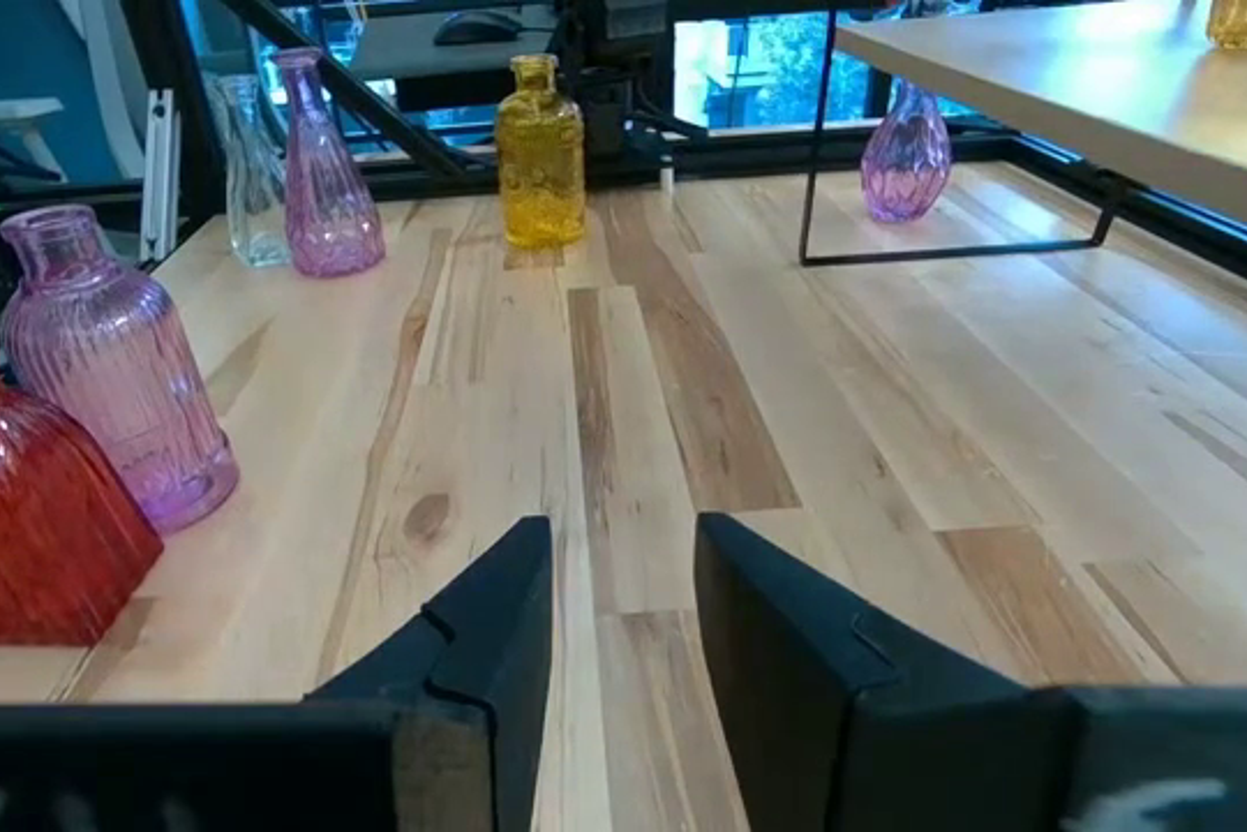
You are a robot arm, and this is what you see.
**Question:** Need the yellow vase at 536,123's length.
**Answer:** 12.9 cm

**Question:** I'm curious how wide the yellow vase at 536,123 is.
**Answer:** 5.9 cm

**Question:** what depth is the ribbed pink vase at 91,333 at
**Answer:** 27.3 cm

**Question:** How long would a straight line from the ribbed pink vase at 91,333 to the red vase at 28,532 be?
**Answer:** 7.4 cm

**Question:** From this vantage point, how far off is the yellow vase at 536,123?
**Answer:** 51.7 cm

